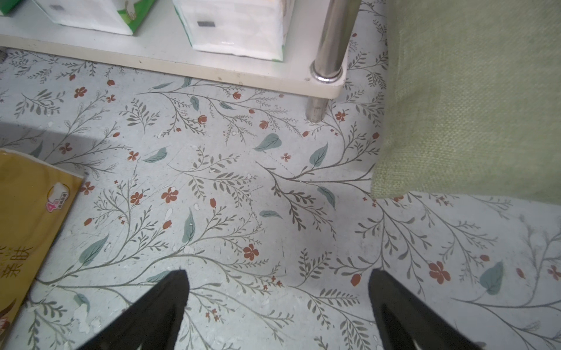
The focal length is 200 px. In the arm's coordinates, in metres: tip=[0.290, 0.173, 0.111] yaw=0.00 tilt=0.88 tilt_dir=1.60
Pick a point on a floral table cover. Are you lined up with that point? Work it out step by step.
Floral table cover: pixel (225, 190)
Spot straight below the gripper: (282, 274)
Error right in the image: about -0.063 m
Error up in the image: about 0.077 m
Image right, in the arm's axes = (cos(yaw), sin(yaw)) = (cos(0.00), sin(0.00)) = (1.000, 0.000)
Image up, in the arm's axes = (-sin(yaw), cos(yaw)) = (0.000, 1.000)
Move = error right * image right + error up * image up = -0.063 * (1.000, 0.000) + 0.077 * (0.000, 1.000) = (-0.063, 0.077) m
Target = tip + move = (0.290, 0.173) + (-0.063, 0.077) = (0.227, 0.250) m
Distance to move = sqrt((-0.063)^2 + 0.077^2) = 0.099 m
Lined up (within 0.02 m)? 0.099 >= 0.02, so no
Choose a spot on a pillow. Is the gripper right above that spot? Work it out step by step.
Pillow: pixel (472, 134)
Spot straight below the gripper: (282, 274)
Error right in the image: about 0.125 m
Error up in the image: about 0.081 m
Image right, in the arm's axes = (cos(yaw), sin(yaw)) = (cos(0.00), sin(0.00)) = (1.000, 0.000)
Image up, in the arm's axes = (-sin(yaw), cos(yaw)) = (0.000, 1.000)
Move = error right * image right + error up * image up = 0.125 * (1.000, 0.000) + 0.081 * (0.000, 1.000) = (0.125, 0.081) m
Target = tip + move = (0.290, 0.173) + (0.125, 0.081) = (0.415, 0.254) m
Distance to move = sqrt(0.125^2 + 0.081^2) = 0.149 m
Lined up (within 0.02 m)? 0.149 >= 0.02, so no
